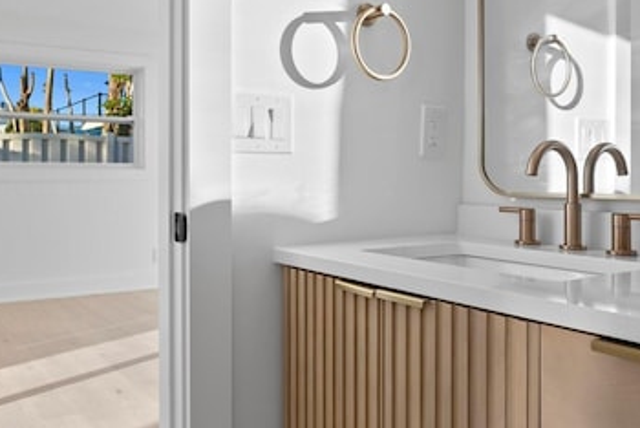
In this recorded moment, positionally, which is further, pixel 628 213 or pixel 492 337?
pixel 628 213

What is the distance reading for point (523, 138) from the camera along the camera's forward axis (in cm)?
153

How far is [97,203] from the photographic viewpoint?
204 inches

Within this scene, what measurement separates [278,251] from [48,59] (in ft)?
14.4

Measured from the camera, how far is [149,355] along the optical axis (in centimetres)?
345

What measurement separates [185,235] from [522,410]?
67 cm

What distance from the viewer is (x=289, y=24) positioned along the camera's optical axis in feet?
4.40

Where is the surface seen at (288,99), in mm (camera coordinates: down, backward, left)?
(-242, -1345, 70)

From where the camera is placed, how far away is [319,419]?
4.10 feet

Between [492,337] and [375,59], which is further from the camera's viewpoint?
[375,59]

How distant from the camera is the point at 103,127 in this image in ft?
17.5

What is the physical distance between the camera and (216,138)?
1249 mm

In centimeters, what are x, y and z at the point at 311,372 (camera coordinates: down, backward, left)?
(31, -128, 2)

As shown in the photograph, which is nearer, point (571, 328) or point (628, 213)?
point (571, 328)

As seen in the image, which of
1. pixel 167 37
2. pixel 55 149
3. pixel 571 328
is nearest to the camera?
pixel 571 328

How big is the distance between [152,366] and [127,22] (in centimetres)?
304

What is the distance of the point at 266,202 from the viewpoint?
52.4 inches

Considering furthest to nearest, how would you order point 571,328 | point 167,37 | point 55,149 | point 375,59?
point 55,149 > point 375,59 > point 167,37 > point 571,328

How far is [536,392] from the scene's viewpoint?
2.82 feet

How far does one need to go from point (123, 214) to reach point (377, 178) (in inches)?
167

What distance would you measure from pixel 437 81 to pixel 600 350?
960 millimetres

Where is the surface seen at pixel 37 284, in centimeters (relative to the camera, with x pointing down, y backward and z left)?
(56, -486, 225)

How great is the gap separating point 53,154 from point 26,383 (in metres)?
2.63
